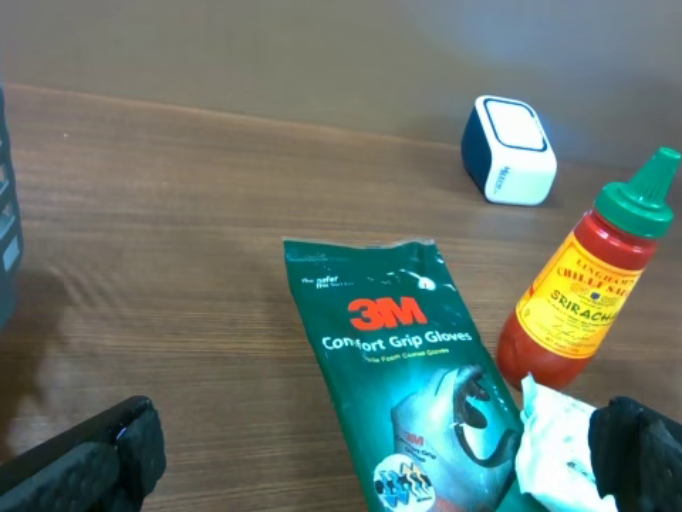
Q1. Relative to the gripper, how far over to the left or right is the bottle at (x=560, y=320)?
(1) 0.12 m left (2) 0.12 m right
A1. (2)

Q2. How far does the arm still need to advance before the fingertips are even with the bottle at (x=560, y=320)?
(1) 0.11 m (2) 0.18 m (3) 0.30 m
A2. (2)

Q3. distance gripper fingertips→the packet at (x=421, y=398)?
(1) 0.12 m (2) 0.07 m (3) 0.20 m
A3. (3)

